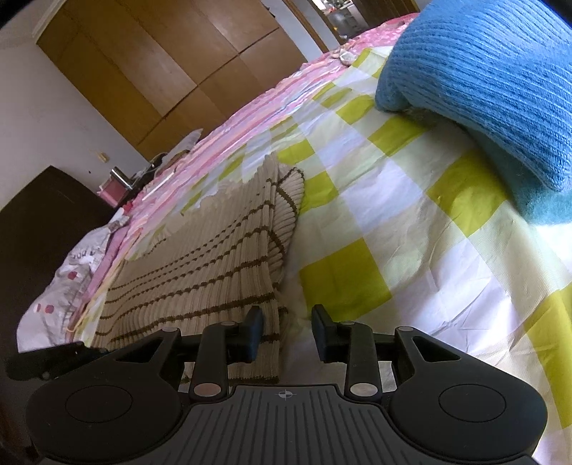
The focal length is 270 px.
[request] depth of pixel (283, 139)
I need it in centimetres. No need to be exact. Leave out the unit.
[reply] 39
[request] Distance of pixel (408, 82) from the lens? I need it in centimetres. No need to be exact. Leave out the unit.
[reply] 14
[request] Does pixel (362, 310) sit beyond the 20 centimetres mark from the camera? Yes or no?
[reply] No.
[request] Taking 10 centimetres as the threshold, is pixel (239, 377) beyond it from the camera? Yes or no?
[reply] Yes.
[request] Depth to pixel (151, 185), please. I need it in centimetres. No need to be exact. Leave out the unit.
[reply] 125
[request] Say the depth of pixel (457, 104). I need it in centimetres. No need to be exact. Leave out the unit.
[reply] 9
[request] Pixel (400, 332) — depth? I need it in centimetres. No need to be exact. Leave out the unit.
[reply] 8
[request] How far is pixel (400, 332) from pixel (283, 139)? I need it in centimetres. No need to be exact. Leave out the unit.
[reply] 37
